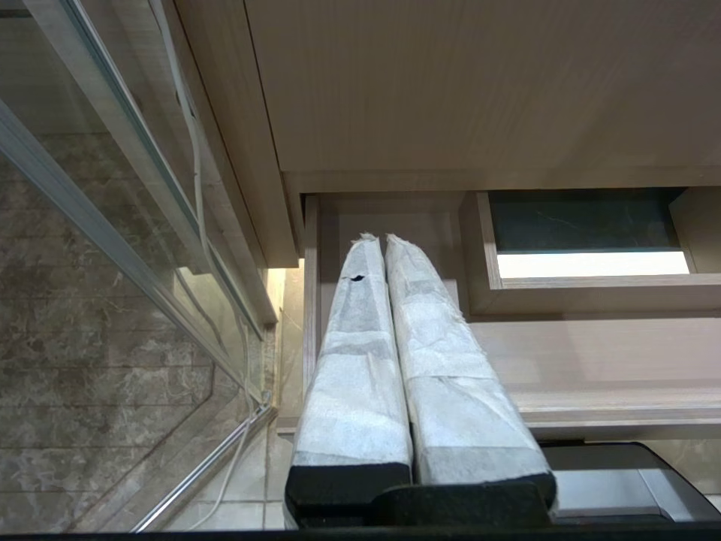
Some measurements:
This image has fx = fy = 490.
Q: the depth at point (176,444)? [mm] Return JSON.
A: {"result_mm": 842}
Q: How much distance lies between point (611,258) and point (131,330), point to point? [mm] Return JSON.
A: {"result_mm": 902}
Q: Find the distance between point (541,324) and point (16,444). [mm] Return JSON.
A: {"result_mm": 940}
Q: What's the extra depth of point (16,444) beyond point (167,201)? [mm] Return JSON.
A: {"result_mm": 360}
